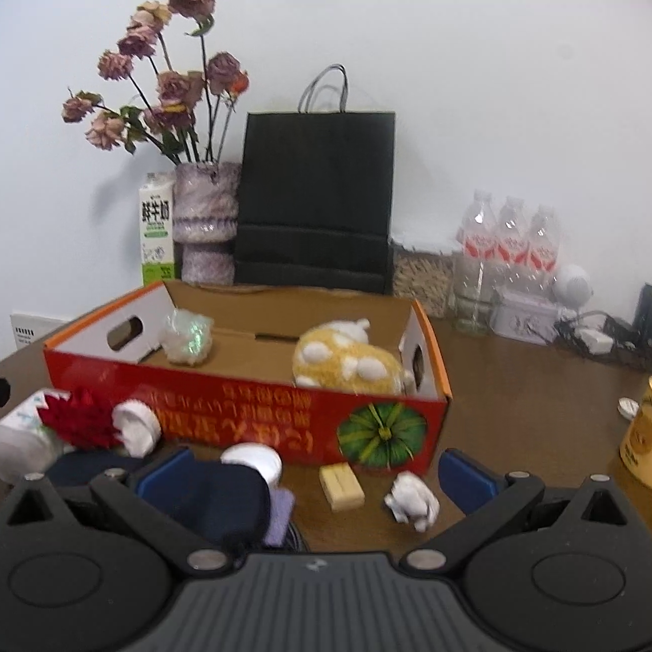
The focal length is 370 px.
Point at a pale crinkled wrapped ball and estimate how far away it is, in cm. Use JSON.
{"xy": [187, 336], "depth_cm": 36.5}
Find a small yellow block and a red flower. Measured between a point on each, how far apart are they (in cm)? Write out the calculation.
Small yellow block: pixel (341, 485), depth ~ 23.2 cm
Red flower: pixel (79, 419), depth ~ 19.8 cm
Offset in the image plane ~ 17.0 cm
Depth offset = 23.2 - 19.8 = 3.4 cm
Total distance = sqrt(offset in the image plane**2 + depth offset**2) = sqrt(17.0**2 + 3.4**2) = 17.3 cm
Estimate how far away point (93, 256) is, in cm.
81.2
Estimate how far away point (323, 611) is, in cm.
4.4
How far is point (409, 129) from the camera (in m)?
0.55
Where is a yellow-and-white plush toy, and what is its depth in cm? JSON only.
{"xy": [347, 365], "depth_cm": 31.8}
